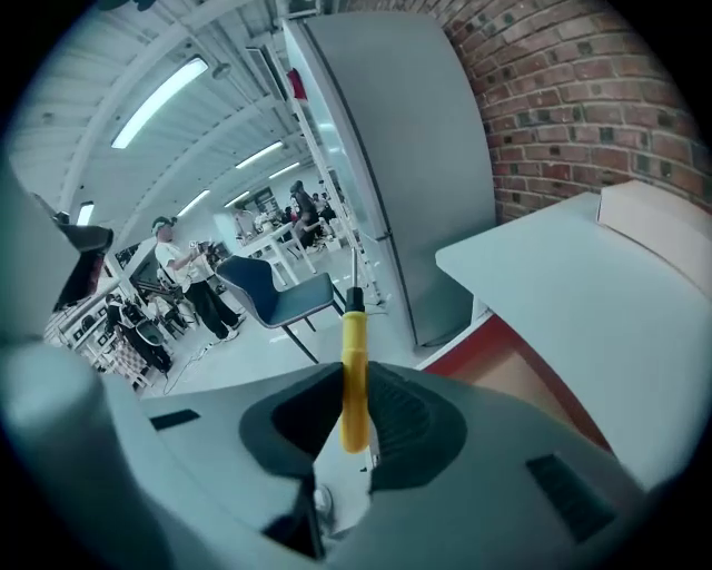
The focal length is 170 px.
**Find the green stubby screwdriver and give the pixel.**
not visible

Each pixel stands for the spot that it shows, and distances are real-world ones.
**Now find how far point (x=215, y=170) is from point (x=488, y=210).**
around 202.0 inches

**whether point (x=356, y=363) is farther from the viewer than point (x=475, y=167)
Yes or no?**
no

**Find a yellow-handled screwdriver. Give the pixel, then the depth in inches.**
(x=353, y=373), 4.2 inches

